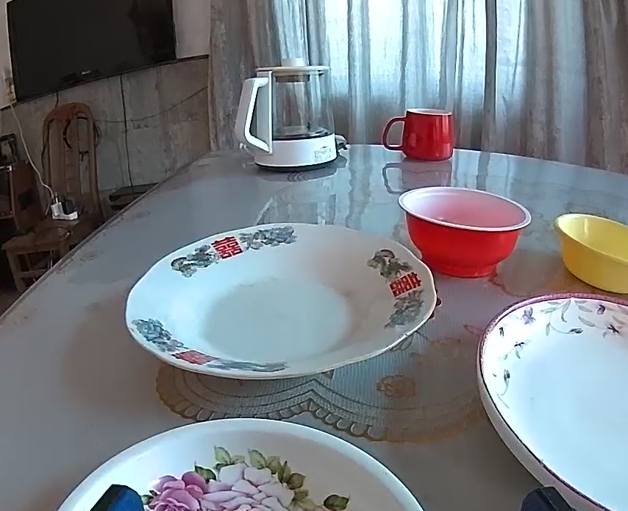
Q: What distance is point (481, 441) from the camera at? Give it in centimetres.
A: about 20.5 cm
Q: what is distance of point (338, 324) to the camera
Give it in centimetres.
A: about 30.0 cm
Q: Point (84, 310): more than 20 cm from the lens or not?
A: yes
Q: Can you tell me whether point (179, 22) or point (574, 111) is closer to the camera?
A: point (574, 111)
Q: What depth would a depth sensor at the camera report for point (98, 184)? Give it in centimetres.
A: about 219.8 cm
Q: depth from camera for point (173, 369)
Give it in centimetres.
A: about 27.2 cm
